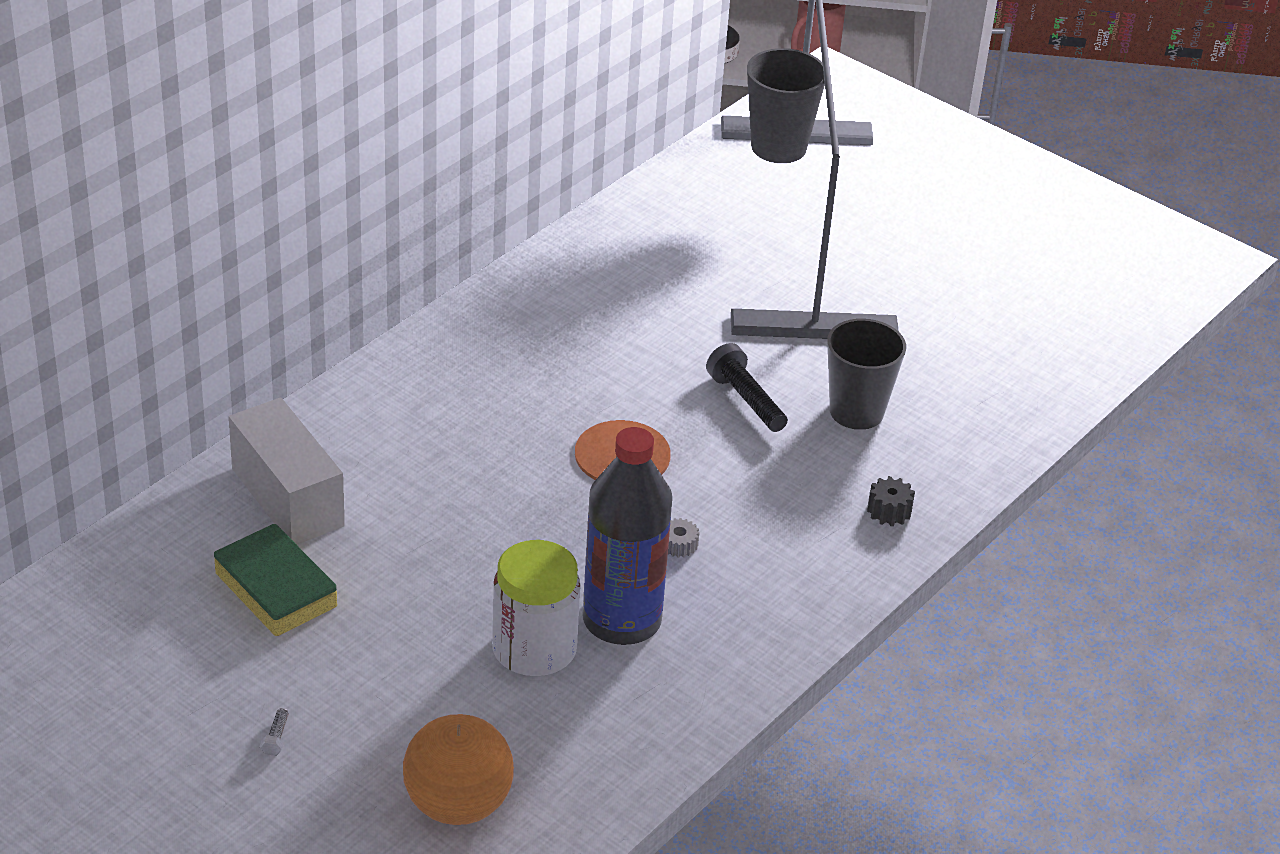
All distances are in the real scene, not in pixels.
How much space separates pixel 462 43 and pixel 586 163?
324 mm

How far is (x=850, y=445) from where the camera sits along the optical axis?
2277 millimetres

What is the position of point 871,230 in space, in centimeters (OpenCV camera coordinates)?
(23.4, -19.9, 252.9)

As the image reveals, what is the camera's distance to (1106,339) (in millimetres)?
2415

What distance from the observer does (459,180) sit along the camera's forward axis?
259.9 centimetres

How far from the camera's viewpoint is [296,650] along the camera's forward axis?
6.711ft

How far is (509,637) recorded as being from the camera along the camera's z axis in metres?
2.010

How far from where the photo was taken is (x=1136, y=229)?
2555 millimetres

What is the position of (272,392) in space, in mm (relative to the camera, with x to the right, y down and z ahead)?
(-368, -35, 2509)

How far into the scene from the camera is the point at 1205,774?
10.608 ft

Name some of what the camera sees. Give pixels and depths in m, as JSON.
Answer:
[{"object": "block", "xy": [287, 470], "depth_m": 2.118}, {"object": "cup", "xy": [783, 102], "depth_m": 2.387}]

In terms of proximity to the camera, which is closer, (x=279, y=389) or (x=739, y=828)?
(x=279, y=389)

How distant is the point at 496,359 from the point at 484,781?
1.879 ft

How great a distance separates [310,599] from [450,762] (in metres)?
0.252

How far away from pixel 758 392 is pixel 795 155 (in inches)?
11.23

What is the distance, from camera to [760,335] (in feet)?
7.829

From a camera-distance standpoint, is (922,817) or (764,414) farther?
(922,817)

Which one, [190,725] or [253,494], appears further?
[253,494]
